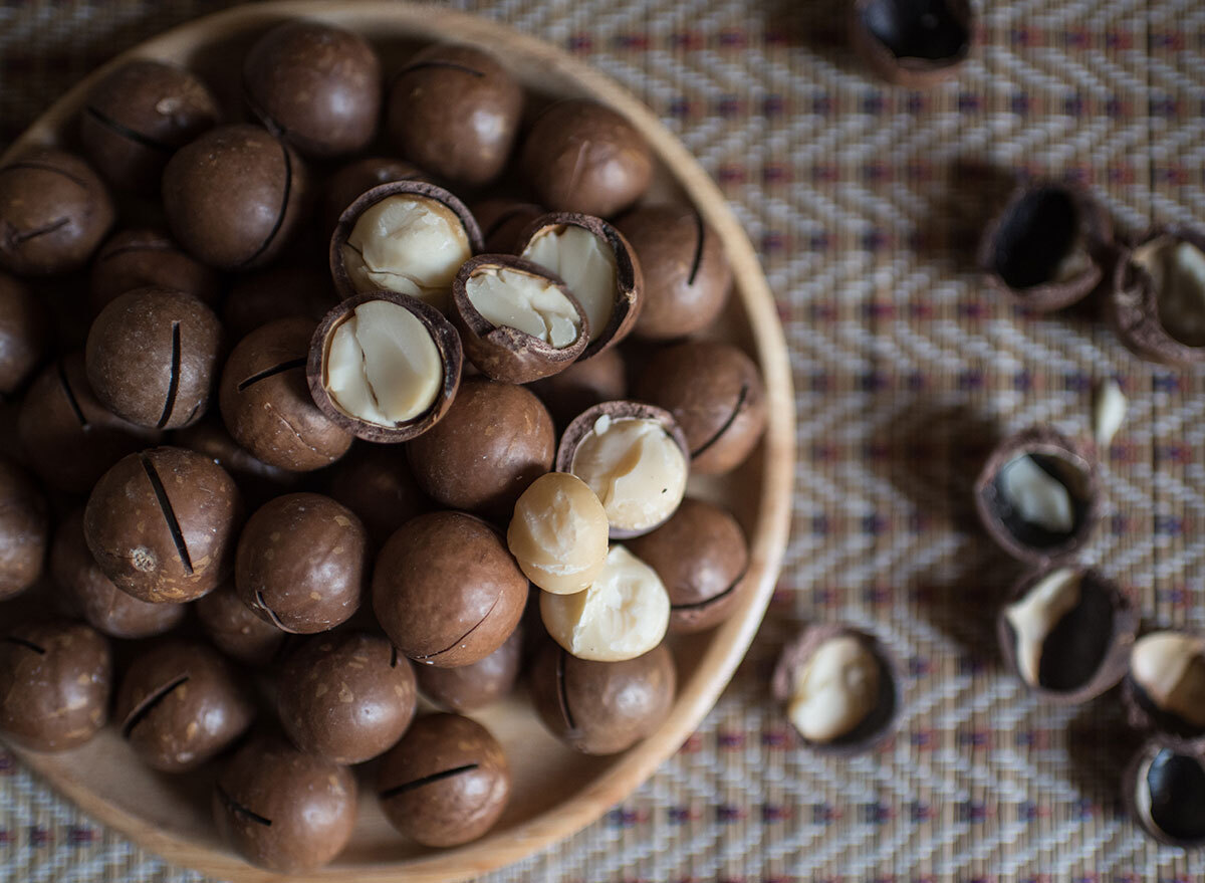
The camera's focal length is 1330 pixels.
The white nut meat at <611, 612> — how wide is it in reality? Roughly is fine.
2 cm
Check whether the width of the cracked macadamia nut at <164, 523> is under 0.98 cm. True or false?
False
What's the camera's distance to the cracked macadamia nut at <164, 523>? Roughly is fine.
The camera is 20 cm from the cracked macadamia nut at <164, 523>.
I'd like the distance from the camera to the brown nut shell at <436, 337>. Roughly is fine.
Maybe 20 cm.
